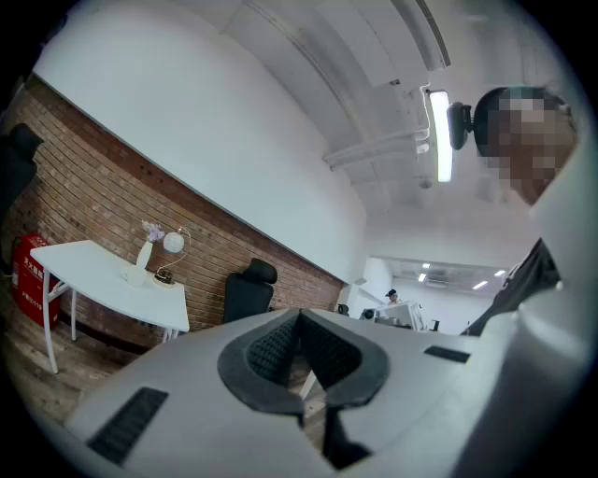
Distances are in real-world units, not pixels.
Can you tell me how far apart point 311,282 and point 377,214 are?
2.231m

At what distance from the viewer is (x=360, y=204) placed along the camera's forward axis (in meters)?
2.792

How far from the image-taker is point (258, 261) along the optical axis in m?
1.228

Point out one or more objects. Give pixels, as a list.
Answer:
- table (93, 265)

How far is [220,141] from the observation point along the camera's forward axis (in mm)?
906

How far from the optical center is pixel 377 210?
2.947 meters

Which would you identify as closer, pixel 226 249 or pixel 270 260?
pixel 226 249

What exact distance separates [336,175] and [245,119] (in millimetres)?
1540

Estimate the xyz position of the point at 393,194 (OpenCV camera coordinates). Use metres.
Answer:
(1.890, -0.897, 2.451)

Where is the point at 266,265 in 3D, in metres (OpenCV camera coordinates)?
(-0.306, 0.248, 1.292)

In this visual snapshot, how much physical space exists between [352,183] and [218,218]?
2.349 metres

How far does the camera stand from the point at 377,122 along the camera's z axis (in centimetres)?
134.9

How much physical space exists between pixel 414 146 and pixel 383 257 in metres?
2.002

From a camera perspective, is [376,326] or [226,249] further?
[226,249]

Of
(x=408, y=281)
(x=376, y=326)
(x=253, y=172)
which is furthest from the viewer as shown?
(x=408, y=281)

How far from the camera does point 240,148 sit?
3.404 feet

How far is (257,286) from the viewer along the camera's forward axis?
1.283 metres

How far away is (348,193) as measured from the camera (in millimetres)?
2412
